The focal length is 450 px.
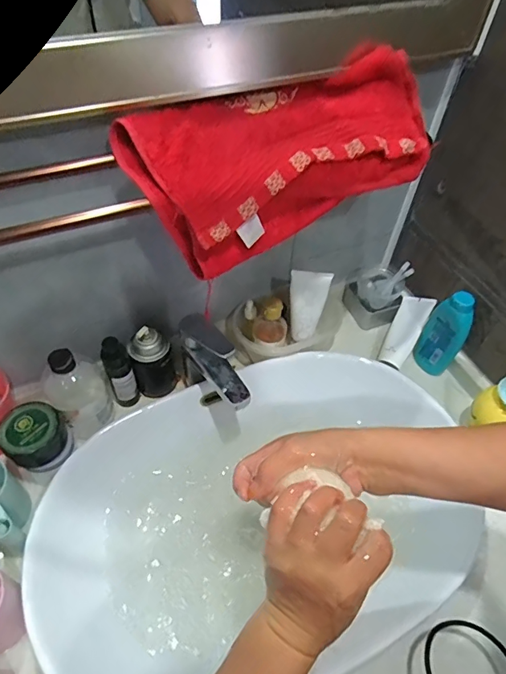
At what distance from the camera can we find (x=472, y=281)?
68.9 cm

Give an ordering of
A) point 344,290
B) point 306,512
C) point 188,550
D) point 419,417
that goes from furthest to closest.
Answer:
1. point 344,290
2. point 419,417
3. point 188,550
4. point 306,512

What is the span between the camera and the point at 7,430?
56.3 centimetres

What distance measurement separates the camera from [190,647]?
52.0cm

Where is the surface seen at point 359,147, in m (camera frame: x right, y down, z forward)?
(0.114, -0.201, 0.475)

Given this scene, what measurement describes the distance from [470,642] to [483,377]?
371 millimetres

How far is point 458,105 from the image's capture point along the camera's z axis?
1.961ft

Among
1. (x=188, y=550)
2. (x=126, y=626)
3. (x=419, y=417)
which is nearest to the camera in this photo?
(x=126, y=626)

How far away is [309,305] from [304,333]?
0.058 metres

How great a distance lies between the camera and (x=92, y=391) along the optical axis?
66.1 cm

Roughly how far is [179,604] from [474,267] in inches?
24.47

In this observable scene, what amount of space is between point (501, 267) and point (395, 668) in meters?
0.519

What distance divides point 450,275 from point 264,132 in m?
0.421

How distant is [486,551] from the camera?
1.929 feet

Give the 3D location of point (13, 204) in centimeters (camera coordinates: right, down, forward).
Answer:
(-26.2, -14.5, 49.0)

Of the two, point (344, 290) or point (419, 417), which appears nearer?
point (419, 417)

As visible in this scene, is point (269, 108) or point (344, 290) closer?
point (269, 108)

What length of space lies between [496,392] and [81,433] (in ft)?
1.987

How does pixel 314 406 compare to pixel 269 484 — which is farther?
pixel 314 406

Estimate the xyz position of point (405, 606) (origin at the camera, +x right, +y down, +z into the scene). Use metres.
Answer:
(0.179, 0.315, 0.522)

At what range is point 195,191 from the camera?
1.380 ft

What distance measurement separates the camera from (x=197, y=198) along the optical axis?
0.422 metres

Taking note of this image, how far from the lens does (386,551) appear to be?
318mm
